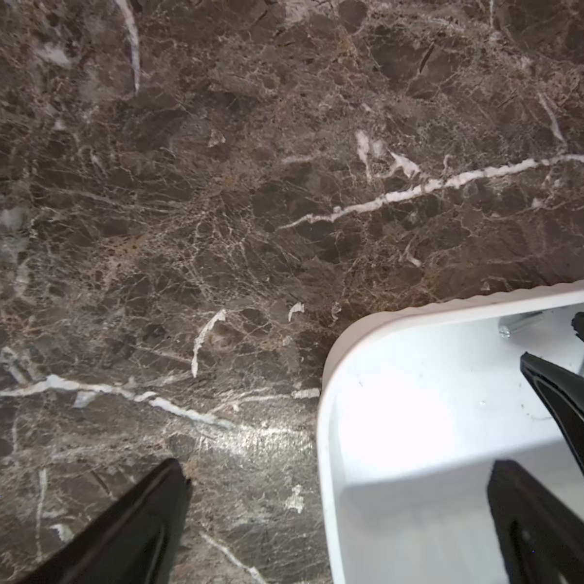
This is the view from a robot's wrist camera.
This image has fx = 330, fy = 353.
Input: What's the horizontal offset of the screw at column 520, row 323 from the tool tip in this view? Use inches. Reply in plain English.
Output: Taken left-right from the claw, the screw at column 520, row 323 is located 5.0in right.
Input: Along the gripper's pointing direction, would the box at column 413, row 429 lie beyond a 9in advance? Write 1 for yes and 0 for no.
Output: 0
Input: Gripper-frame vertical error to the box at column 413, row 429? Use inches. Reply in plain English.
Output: The gripper's vertical error to the box at column 413, row 429, expressed in its own frame, is 3.6in down.
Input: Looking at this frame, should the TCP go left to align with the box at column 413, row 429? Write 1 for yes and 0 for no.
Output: 0
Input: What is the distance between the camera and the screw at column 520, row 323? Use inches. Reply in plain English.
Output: The screw at column 520, row 323 lies at roughly 9.0in from the camera.
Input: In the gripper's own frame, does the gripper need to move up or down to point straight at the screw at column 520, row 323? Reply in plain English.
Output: In the gripper's own frame, pointing straight at the screw at column 520, row 323 requires the gripper to move down.
